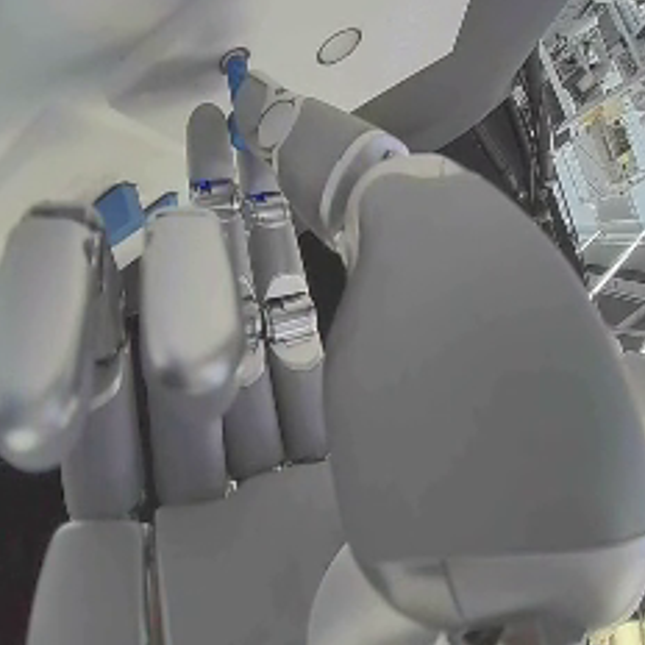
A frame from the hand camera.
The spot at (x=521, y=12) closer than the spot at (x=159, y=26)? Write 1 for yes and 0 for no.
0

The spot at (x=126, y=223) closer than the spot at (x=173, y=51)? Write 1 for yes and 0 for no.
0

The spot at (x=485, y=4) closer than the spot at (x=407, y=1)? Write 1 for yes and 0 for no.
0

Let me know the depth of the spot at (x=51, y=168). Report lengths in cm. Reply in plain English.
11.8 cm.

What distance separates the spot at (x=173, y=51) from the spot at (x=126, y=223)? Report lengths in cm. Reply in plain English.
That's roughly 7.2 cm.

Tell me the distance between the spot at (x=159, y=26) and the spot at (x=407, y=1). Report lengths in cm. Reply in plain English.
Approximately 11.2 cm.

What is the direct line distance between the spot at (x=51, y=168) and the spot at (x=521, y=12)? Report lengths in cm. Reply in plain English.
Estimated: 31.0 cm.

